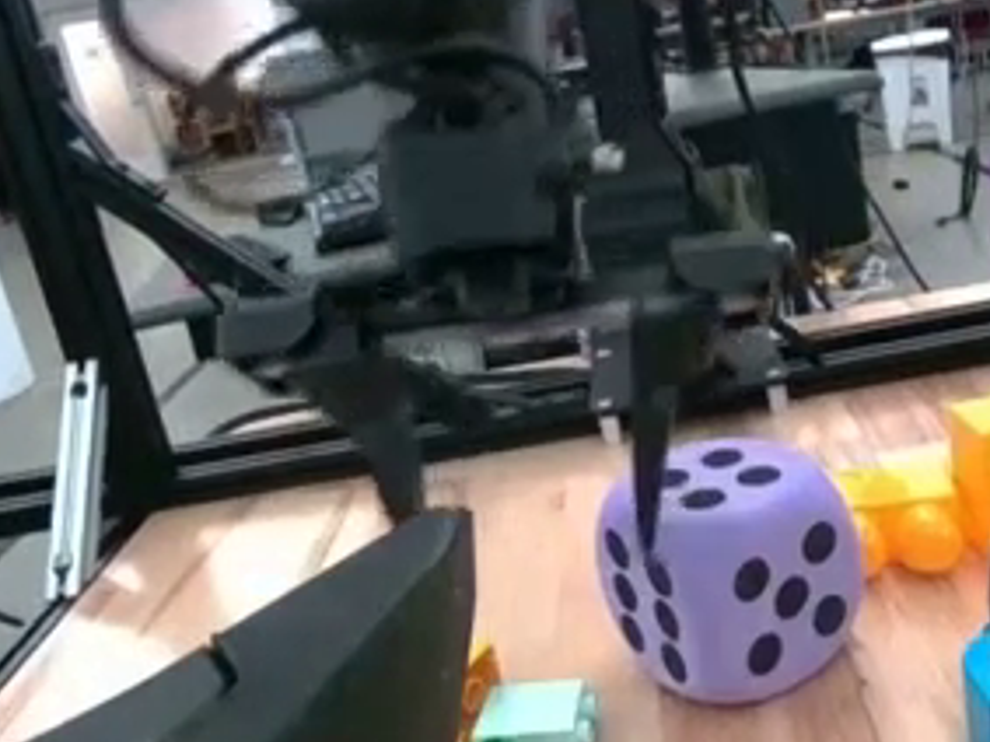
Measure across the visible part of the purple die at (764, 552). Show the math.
Actual size ≈ 10.1 cm
Endpoints: (616, 626), (848, 511)
Size in pixels = √((848 − 616)² + (626 − 511)²) = 259 px
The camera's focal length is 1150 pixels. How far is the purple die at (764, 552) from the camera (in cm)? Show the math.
Depth = focal length × actual size / size in pixels = 1150 × 10.1 / 259 = 44.8 cm
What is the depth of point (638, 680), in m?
0.46
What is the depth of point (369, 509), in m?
0.69
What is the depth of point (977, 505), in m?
0.49
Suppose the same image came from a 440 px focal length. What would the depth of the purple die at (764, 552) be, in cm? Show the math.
Depth = focal length × actual size / size in pixels = 440 × 10.1 / 259 = 17.2 cm
